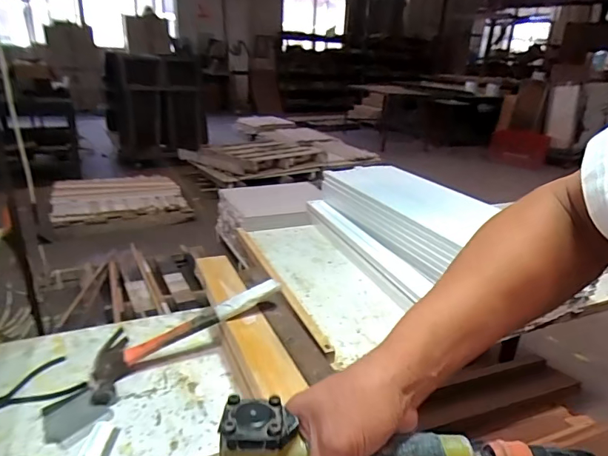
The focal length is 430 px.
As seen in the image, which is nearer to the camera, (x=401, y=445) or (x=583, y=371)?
(x=401, y=445)

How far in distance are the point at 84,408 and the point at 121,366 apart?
68mm

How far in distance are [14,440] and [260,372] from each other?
298 millimetres

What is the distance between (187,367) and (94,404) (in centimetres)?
13.2

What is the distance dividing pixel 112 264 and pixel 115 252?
28.8cm

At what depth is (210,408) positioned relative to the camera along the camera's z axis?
22.53 inches

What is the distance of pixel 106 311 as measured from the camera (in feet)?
6.32

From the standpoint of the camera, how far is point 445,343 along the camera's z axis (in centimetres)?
30.9

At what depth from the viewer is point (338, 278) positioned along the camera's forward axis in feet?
3.08

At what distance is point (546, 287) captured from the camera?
33.0 cm

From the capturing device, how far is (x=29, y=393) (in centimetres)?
58.2

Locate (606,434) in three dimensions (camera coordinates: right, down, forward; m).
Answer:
(0.871, 0.597, 1.252)

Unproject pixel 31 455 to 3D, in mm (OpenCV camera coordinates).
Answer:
(-311, 260, 496)

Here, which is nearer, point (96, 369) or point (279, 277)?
point (96, 369)

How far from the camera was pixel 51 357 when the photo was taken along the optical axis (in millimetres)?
656

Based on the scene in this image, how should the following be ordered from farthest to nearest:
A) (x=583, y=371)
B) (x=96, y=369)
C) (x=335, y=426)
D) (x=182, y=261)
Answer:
(x=182, y=261) > (x=583, y=371) > (x=96, y=369) > (x=335, y=426)

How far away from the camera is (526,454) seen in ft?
0.99

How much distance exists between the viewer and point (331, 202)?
3.775 ft

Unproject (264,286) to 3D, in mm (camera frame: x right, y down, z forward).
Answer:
(-62, 92, 675)

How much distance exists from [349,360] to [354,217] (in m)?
0.44

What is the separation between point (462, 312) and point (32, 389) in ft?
1.89

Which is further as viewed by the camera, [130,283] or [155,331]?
[130,283]

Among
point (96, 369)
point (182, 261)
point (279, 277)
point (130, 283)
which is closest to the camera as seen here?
point (96, 369)
